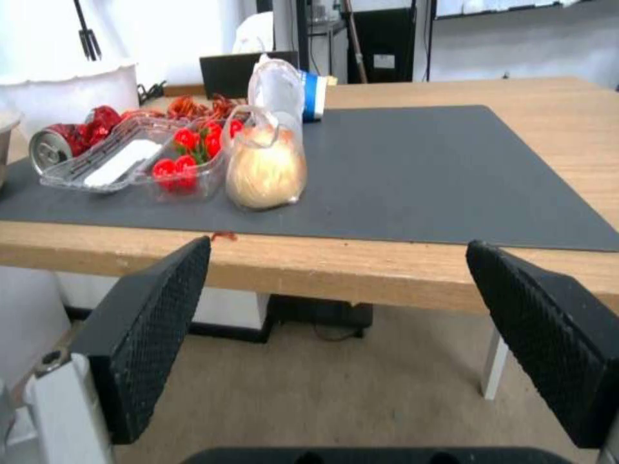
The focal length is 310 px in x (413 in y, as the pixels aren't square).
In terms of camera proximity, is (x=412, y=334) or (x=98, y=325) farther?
(x=412, y=334)

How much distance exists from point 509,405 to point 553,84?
70.1 centimetres

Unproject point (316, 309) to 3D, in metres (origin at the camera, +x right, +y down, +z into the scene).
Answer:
(0.024, 0.216, 1.193)

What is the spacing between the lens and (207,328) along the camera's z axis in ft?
3.96

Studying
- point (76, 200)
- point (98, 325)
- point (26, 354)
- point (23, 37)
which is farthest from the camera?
point (26, 354)

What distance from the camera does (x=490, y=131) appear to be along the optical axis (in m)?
0.42

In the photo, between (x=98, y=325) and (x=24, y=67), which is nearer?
(x=98, y=325)

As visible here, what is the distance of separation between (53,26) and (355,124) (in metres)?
0.93

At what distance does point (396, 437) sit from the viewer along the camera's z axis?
89.3cm

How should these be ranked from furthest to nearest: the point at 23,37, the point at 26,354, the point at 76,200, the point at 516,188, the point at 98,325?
the point at 26,354 → the point at 23,37 → the point at 76,200 → the point at 516,188 → the point at 98,325

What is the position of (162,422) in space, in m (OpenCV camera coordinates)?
(-0.461, 0.443, 0.972)

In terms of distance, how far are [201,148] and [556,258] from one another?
376 millimetres

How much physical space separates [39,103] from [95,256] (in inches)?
12.89

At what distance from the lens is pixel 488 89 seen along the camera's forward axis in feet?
2.04

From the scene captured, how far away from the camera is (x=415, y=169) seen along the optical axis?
1.132ft

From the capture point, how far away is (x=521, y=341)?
9.2 centimetres

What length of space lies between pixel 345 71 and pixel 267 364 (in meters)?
2.06

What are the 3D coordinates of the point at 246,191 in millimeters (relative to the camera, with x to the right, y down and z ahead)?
(-61, -30, 297)

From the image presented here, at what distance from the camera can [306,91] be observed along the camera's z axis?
506mm

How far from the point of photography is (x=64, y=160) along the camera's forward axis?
1.318 feet

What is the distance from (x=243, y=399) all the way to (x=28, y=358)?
0.85 m

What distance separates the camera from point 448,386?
998 mm

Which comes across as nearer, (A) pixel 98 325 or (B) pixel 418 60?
(A) pixel 98 325
